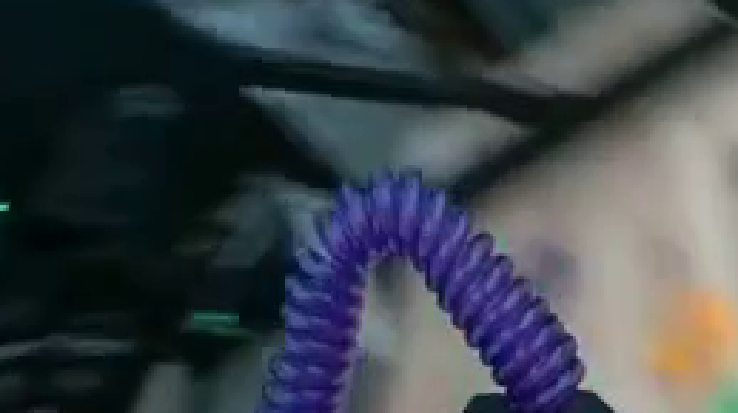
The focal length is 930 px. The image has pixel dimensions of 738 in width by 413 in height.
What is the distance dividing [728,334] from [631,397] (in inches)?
2.65

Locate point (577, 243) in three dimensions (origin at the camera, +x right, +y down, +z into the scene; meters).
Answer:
(0.156, 0.028, 0.679)

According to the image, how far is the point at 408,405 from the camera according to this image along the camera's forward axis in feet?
2.26

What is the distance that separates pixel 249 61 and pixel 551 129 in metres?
0.25

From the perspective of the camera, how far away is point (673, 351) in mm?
529

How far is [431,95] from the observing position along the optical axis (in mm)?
734

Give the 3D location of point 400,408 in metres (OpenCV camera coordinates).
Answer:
(0.025, 0.153, 0.691)

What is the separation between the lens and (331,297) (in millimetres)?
113

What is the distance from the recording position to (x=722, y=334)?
51.1cm

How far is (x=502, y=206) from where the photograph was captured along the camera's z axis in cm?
79.4

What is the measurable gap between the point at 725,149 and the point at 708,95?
0.08 metres

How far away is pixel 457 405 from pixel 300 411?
547 millimetres

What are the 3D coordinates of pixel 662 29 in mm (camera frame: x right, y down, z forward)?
(250, -149, 778)

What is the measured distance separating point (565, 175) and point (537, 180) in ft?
0.09

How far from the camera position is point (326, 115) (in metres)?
0.81

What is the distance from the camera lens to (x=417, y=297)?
2.588 feet

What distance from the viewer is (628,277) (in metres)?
0.61
